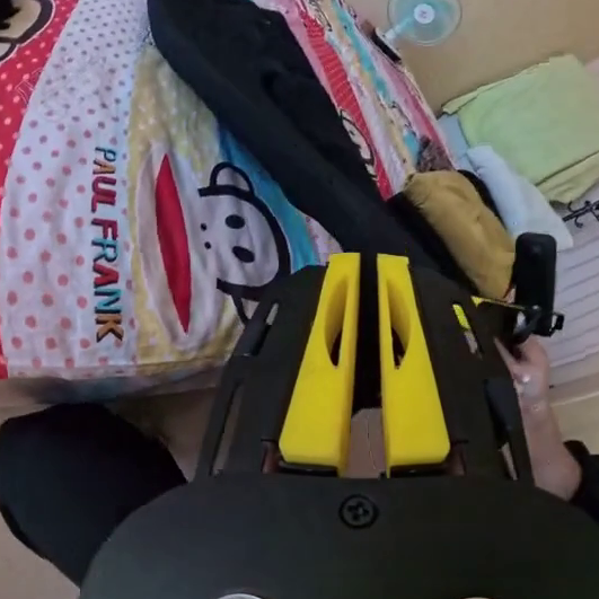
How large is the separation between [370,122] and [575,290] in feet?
7.436

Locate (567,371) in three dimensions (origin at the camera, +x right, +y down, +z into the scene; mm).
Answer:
(2117, 660, 1942)

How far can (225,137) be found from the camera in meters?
0.445

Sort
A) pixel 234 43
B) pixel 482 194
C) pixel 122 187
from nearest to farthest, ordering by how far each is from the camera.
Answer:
pixel 122 187 < pixel 234 43 < pixel 482 194

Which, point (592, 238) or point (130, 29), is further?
point (592, 238)

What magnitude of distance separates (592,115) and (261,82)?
8.163 ft

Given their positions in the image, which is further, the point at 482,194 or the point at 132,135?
the point at 482,194

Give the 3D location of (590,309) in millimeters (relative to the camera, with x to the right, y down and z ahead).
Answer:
(2237, 143, 1799)

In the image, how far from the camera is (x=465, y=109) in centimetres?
197.8

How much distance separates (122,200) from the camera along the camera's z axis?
30.4cm

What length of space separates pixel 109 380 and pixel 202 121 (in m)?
0.363

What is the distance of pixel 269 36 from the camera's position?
575mm

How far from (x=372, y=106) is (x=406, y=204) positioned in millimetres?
476

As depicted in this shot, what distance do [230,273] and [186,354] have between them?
0.368 ft

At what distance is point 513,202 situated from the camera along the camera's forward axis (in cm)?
75.2

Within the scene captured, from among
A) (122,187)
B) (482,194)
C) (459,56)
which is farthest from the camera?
(459,56)

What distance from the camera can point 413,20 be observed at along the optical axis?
46.97 inches

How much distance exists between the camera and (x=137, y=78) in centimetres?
35.5

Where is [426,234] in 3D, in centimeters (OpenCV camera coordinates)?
(27.4, -14.1, 64.3)

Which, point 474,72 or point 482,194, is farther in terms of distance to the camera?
point 474,72

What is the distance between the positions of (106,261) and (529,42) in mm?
2788

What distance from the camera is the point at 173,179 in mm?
364

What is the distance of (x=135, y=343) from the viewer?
30.3cm
